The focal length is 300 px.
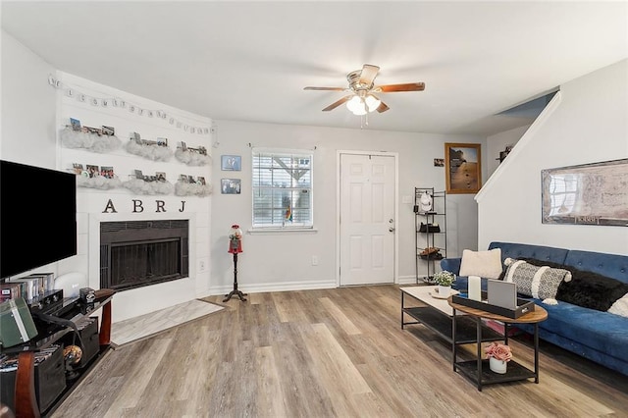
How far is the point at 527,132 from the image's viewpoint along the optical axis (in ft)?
11.9

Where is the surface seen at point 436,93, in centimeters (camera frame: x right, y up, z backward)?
(138, 131, -342)

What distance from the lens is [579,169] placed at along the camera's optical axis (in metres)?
3.07

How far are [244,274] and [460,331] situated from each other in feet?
9.80

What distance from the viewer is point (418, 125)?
4.71 m

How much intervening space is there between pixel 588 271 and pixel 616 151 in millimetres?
1133

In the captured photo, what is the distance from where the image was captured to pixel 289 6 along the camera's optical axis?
76.0 inches

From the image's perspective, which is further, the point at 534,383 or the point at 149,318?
the point at 149,318

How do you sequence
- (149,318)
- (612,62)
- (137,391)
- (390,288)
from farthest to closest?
1. (390,288)
2. (149,318)
3. (612,62)
4. (137,391)

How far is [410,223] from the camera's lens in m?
5.16

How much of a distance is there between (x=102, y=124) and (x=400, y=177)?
4219 mm

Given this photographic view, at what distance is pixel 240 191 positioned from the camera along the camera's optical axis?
4.52 metres

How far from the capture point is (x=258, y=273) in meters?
4.57

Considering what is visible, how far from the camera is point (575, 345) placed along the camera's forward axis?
7.68ft

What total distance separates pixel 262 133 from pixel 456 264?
3290 mm

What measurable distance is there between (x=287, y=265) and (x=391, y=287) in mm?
1702

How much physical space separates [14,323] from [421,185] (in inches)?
201

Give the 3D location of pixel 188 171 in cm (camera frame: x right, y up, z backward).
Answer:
(-171, 52, -411)

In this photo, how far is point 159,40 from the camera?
233cm

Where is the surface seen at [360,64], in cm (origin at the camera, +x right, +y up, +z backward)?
(42, 130, -271)

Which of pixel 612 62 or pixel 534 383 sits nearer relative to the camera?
pixel 534 383

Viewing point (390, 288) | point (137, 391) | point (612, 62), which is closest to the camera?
point (137, 391)

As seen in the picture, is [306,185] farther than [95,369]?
Yes
